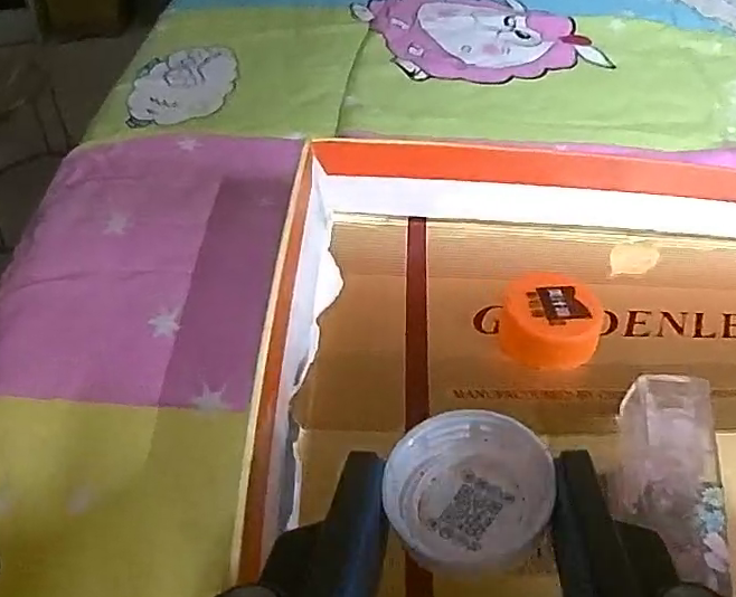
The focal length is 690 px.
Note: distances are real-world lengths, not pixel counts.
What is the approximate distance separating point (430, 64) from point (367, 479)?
248 mm

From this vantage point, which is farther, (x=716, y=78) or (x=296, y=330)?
(x=716, y=78)

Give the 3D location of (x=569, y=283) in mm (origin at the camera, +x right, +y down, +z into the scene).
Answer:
(60, -4, 200)

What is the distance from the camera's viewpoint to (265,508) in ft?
0.487

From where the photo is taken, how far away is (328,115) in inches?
11.17

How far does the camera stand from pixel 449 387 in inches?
7.45

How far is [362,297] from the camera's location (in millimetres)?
214

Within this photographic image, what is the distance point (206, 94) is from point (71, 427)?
0.563ft

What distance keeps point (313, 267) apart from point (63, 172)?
0.405ft

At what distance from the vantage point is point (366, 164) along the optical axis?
0.724 feet

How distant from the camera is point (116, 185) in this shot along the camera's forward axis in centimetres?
24.9

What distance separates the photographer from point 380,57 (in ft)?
1.043

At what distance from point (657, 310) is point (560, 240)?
4.2cm

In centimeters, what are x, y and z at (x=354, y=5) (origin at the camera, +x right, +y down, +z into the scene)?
(-1.2, -16.4, 36.1)

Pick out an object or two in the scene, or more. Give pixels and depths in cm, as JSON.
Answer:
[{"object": "white cap", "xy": [470, 503], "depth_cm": 11.4}]

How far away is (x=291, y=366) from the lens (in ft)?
0.604

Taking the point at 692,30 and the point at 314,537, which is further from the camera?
the point at 692,30

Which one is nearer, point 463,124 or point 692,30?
point 463,124
